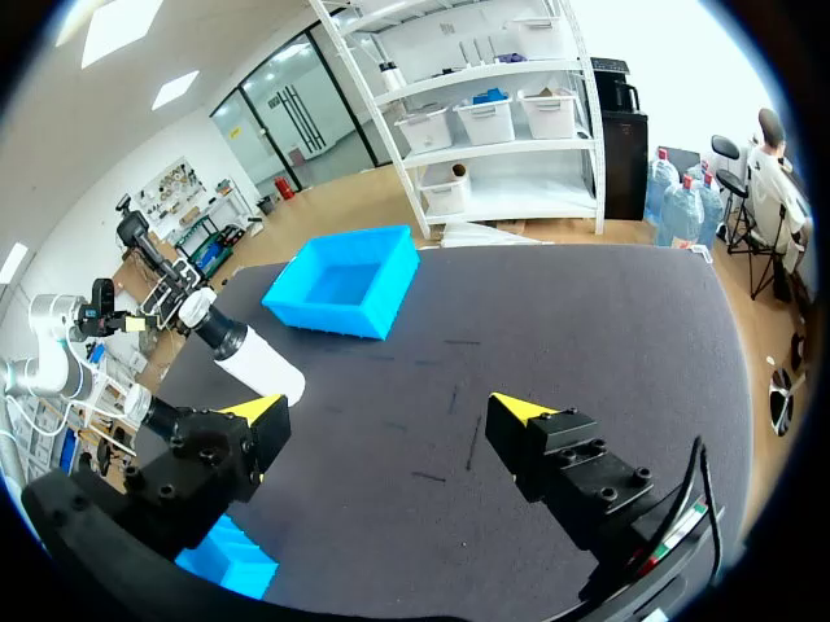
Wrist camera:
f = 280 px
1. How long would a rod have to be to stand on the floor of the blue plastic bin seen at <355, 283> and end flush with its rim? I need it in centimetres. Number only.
6.8
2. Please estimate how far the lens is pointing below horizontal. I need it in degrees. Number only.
45
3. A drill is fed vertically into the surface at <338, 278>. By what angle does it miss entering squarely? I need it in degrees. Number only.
3
